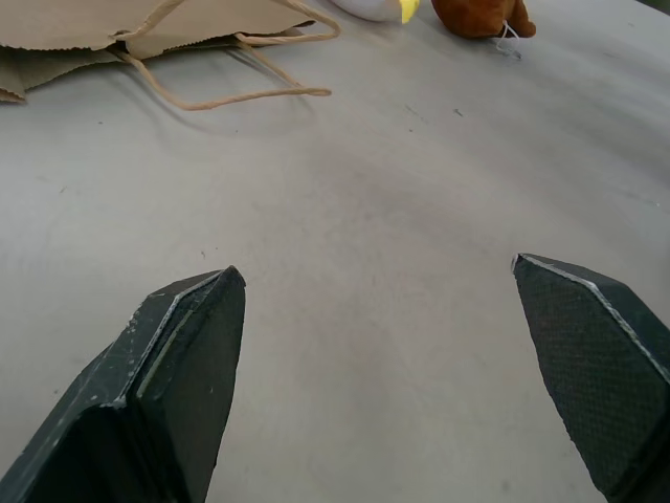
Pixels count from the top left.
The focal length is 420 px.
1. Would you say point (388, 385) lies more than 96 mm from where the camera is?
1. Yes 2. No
1
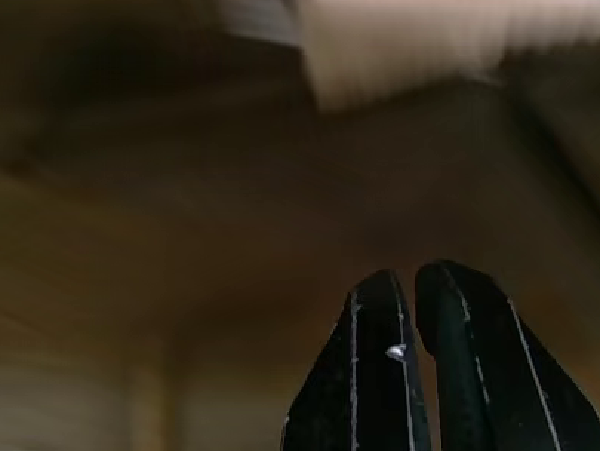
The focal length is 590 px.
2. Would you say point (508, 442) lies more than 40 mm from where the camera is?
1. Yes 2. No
1
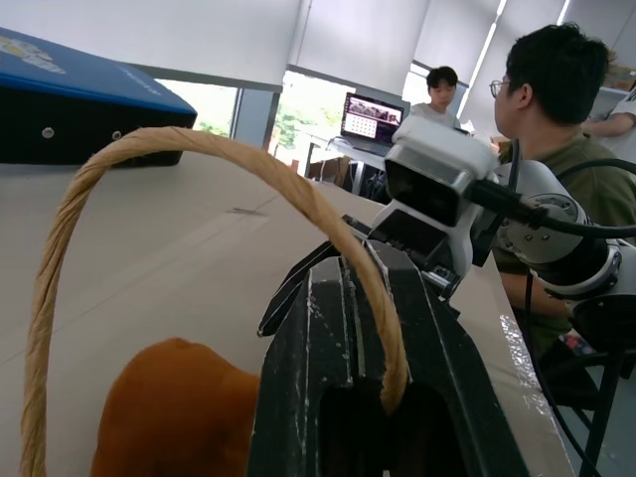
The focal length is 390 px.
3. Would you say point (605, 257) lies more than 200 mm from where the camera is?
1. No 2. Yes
2
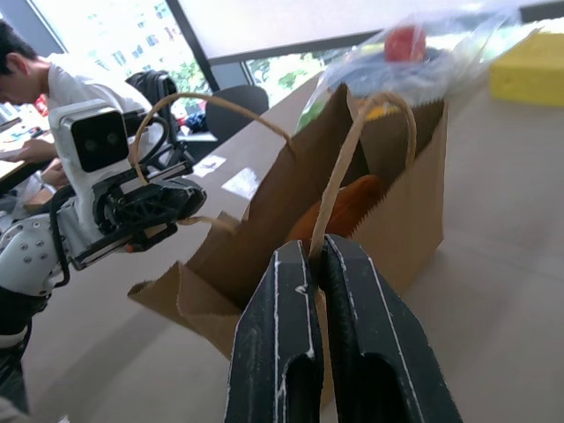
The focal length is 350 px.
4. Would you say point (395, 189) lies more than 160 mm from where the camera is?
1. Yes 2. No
1
